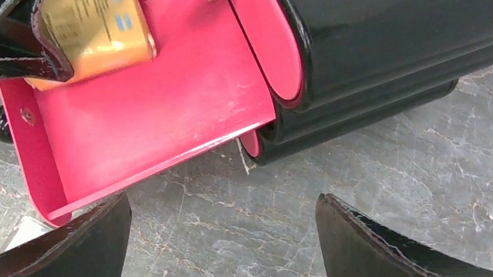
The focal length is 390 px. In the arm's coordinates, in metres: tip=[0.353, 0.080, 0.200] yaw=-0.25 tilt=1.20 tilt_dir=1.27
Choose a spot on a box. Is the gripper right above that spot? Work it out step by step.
Box: at (407, 10)
Going straight down, the gripper lands at: (197, 245)
Gap right in the picture ≈ 0.093 m
Gap up in the picture ≈ 0.099 m
Picture right, in the arm's axes = (cos(yaw), sin(yaw)) = (cos(-0.25), sin(-0.25)) = (0.969, -0.247)
Picture up, in the arm's axes = (-sin(yaw), cos(yaw)) = (0.247, 0.969)
Move = gap right × picture right + gap up × picture up = 0.093 × (0.969, -0.247) + 0.099 × (0.247, 0.969) = (0.115, 0.073) m
Goal = tip + move = (0.353, 0.080) + (0.115, 0.073) = (0.468, 0.153) m
Length of the move = √(0.115² + 0.073²) = 0.136 m
Lined up (within 0.02 m)? 0.136 ≥ 0.02, so no
